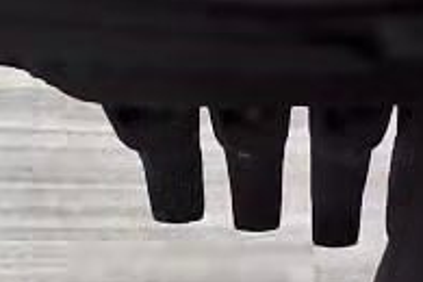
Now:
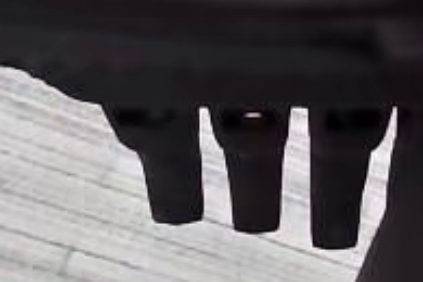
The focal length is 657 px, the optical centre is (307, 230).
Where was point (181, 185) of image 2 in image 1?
on the gripper
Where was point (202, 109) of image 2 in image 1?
on the gripper
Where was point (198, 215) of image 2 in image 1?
on the gripper
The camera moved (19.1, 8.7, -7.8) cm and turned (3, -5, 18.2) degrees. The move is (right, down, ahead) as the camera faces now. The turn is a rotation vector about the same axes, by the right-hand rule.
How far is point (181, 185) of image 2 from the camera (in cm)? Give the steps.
Same point in image 1: it moves with the camera, so can't triangulate
Estimated depth ~ 7.1 cm
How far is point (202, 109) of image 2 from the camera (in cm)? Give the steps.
Same point in image 1: it moves with the camera, so can't triangulate
Estimated depth ~ 7.3 cm
